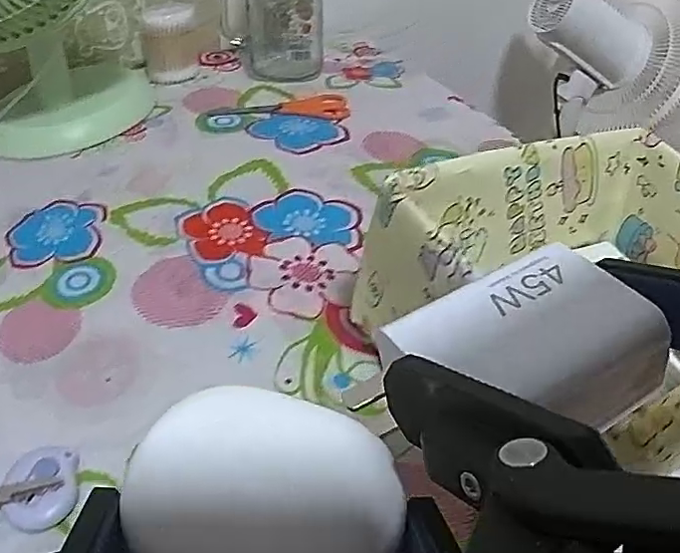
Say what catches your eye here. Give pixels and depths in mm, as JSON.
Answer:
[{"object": "flowered tablecloth", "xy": [13, 348], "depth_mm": 311}, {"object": "charger", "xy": [541, 318], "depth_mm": 131}, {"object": "pale tag", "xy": [47, 508], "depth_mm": 233}]

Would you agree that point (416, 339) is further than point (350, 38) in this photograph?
No

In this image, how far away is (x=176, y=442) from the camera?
105mm

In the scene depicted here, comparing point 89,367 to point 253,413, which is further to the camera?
point 89,367

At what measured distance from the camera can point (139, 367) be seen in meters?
0.31

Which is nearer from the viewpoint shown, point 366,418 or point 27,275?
point 366,418

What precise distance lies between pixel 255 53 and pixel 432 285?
426 millimetres

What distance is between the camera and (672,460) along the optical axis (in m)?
0.20

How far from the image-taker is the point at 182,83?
23.55 inches

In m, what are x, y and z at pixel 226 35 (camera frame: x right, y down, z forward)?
(-0.125, -0.286, 0.674)

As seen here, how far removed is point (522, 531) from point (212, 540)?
53mm

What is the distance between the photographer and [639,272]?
0.443 ft

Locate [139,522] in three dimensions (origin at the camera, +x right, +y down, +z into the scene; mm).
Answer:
(-35, 43, 98)

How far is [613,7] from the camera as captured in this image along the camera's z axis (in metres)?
0.72

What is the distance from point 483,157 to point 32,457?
0.26 metres

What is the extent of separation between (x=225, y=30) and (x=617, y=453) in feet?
2.11

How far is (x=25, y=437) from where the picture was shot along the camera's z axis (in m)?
0.27

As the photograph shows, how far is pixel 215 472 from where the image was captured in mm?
101
